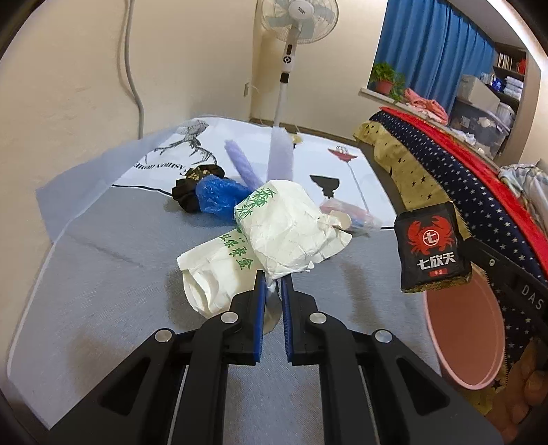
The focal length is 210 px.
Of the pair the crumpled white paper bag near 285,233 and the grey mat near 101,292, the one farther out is the grey mat.
